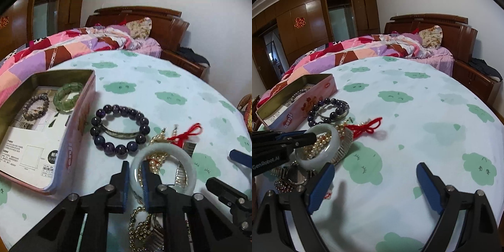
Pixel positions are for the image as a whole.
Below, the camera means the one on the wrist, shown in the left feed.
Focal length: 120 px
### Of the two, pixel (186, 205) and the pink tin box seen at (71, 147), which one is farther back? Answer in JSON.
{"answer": "pink tin box seen at (71, 147)"}

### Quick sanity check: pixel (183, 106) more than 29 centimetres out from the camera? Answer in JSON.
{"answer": false}

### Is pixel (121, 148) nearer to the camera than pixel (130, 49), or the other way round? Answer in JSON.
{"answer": "pixel (121, 148)"}

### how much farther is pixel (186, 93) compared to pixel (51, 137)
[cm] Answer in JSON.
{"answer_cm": 10.6}

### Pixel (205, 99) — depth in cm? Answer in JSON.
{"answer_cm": 24.3}

